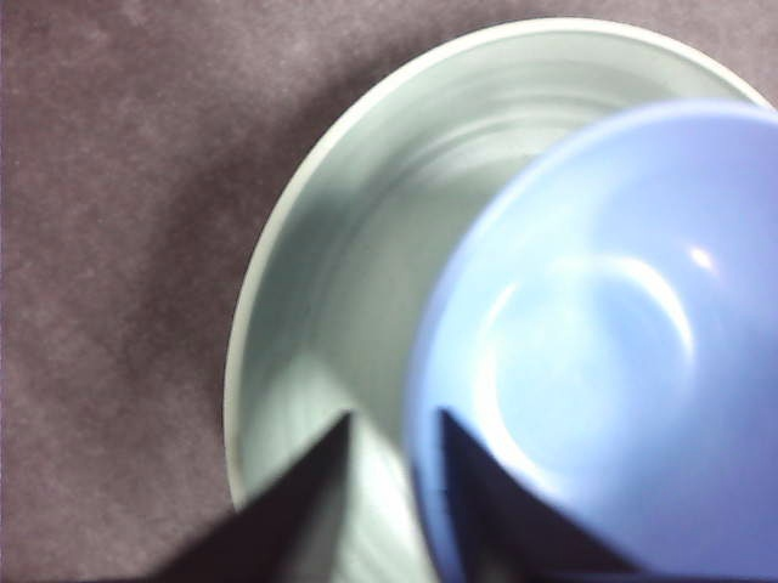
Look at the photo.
Find the gripper displacement, left-right and up-down in the camera view, that aligns it with the blue bowl at pixel 598,339. Reply in plain English.
2.3in right and 0.1in up, then it's aligned.
